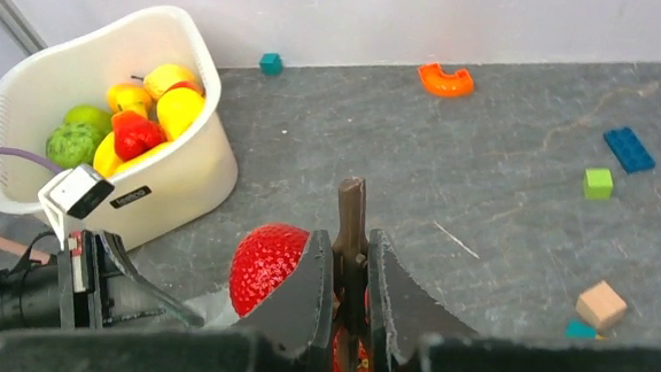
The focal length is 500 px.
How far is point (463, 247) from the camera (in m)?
0.554
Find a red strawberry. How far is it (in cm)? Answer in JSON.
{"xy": [271, 245], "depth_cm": 16.0}
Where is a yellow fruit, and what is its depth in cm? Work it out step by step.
Location: (180, 103)
Edge pixels: (161, 125), (194, 92)
Span in pixels = √((194 − 161)² + (125 − 92)²) = 47 px
Physical span ≈ 6.0 cm
Depth = focal length × physical span / span in pixels = 500 × 6.0 / 47 = 63.8 cm
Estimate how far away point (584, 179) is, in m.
0.574
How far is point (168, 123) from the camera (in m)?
0.626
